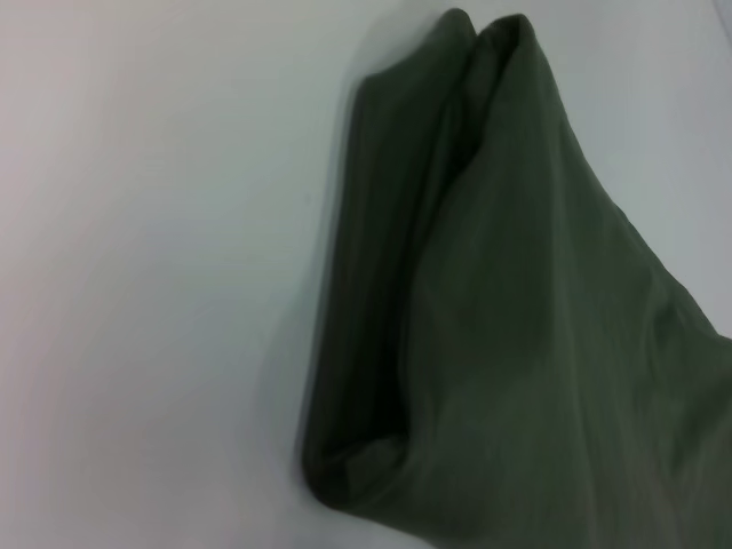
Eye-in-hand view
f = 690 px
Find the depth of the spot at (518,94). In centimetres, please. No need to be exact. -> I'd estimate 27 centimetres.
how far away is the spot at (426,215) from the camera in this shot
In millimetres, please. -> About 246 millimetres.
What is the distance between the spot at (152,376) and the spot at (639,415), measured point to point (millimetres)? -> Just about 304 millimetres.
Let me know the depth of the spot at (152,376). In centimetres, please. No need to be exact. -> Estimated at 15 centimetres.
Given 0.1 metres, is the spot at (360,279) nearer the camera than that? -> Nope.
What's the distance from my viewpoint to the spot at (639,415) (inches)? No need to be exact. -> Approximately 15 inches.
